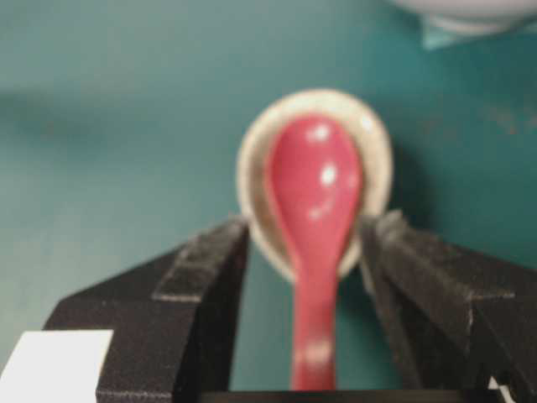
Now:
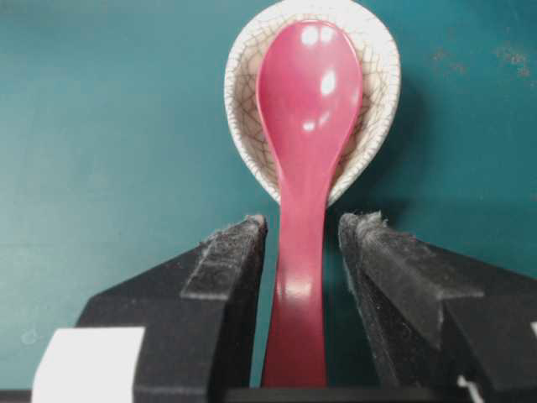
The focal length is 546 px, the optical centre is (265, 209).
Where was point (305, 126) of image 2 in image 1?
[312, 212]
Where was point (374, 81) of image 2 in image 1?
[369, 163]
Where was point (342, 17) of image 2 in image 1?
[335, 110]
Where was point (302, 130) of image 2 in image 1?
[310, 216]
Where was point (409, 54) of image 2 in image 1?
[403, 128]
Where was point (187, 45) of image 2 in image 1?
[208, 146]
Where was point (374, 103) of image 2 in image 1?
[371, 183]
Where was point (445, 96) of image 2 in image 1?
[440, 162]
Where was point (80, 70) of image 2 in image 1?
[121, 180]
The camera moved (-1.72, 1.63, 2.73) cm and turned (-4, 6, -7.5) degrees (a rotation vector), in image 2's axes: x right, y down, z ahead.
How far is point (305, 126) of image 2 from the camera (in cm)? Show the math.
Match in image 1: (312, 212)
Lens distortion: small
Without the rotation = (312, 212) rotated by (4, -6, 7.5) degrees = (257, 176)
Parallax in y = 176 − 126 = 50 px
Pixels from centre = 176 − 209 = -33 px
Depth = (focal length × move down − pixels from centre × move ahead) ÷ parallax = (546 × 1.63 − (-33) × 2.73) ÷ 50 = (889.98 − (-90.09)) ÷ 50 = 980.07 ÷ 50 = 19.6 cm
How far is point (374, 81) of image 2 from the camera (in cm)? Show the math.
Match in image 1: (369, 163)
Lens distortion: small
Without the rotation = (369, 163) rotated by (4, -6, 7.5) degrees = (319, 136)
Parallax in x = 319 − 374 = -55 px
Pixels from centre = 319 − 265 = 54 px
Depth = (focal length × move right − pixels from centre × move ahead) ÷ parallax = (546 × (-1.72) − 54 × 2.73) ÷ (-55) = (-939.12 − 147.42) ÷ (-55) = -1086.54 ÷ (-55) = 19.8 cm
